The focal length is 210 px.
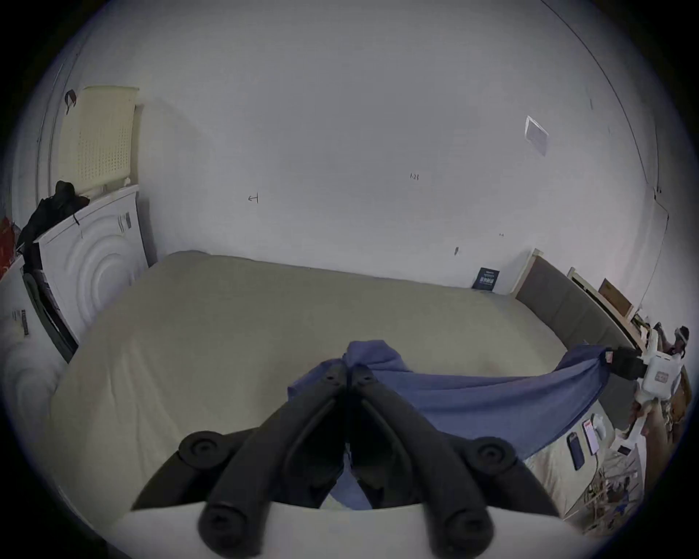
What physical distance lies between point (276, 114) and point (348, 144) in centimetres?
30.7

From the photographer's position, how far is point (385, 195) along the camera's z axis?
80.0 cm

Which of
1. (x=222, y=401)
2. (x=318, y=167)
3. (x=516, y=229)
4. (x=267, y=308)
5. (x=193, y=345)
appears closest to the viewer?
(x=222, y=401)

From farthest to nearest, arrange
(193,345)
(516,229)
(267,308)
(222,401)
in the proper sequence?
(516,229) > (267,308) > (193,345) > (222,401)

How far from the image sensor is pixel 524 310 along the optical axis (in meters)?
0.913

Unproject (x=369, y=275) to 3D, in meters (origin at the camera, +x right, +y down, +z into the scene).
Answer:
(0.091, -0.024, 0.952)

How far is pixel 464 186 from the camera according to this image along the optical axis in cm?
79.0

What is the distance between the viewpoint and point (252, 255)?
0.885 meters

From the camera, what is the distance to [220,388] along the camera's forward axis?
0.356 meters

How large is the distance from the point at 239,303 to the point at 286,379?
1.041ft

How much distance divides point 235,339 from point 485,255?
1.222 meters

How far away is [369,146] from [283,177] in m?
0.357

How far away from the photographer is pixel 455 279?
1.062 meters

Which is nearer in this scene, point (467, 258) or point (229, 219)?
point (229, 219)

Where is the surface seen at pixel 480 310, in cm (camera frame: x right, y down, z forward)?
(62.2, 14.5, 85.1)

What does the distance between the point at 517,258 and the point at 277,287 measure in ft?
4.494

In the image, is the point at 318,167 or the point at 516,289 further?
the point at 516,289

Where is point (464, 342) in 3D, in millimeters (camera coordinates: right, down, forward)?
(409, 222, 643)

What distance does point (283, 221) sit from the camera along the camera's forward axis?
32.27 inches

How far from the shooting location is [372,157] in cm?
71.3

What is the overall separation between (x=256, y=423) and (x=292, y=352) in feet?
0.680

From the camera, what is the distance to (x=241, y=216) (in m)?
0.786

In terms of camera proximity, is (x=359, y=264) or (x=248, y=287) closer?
(x=248, y=287)
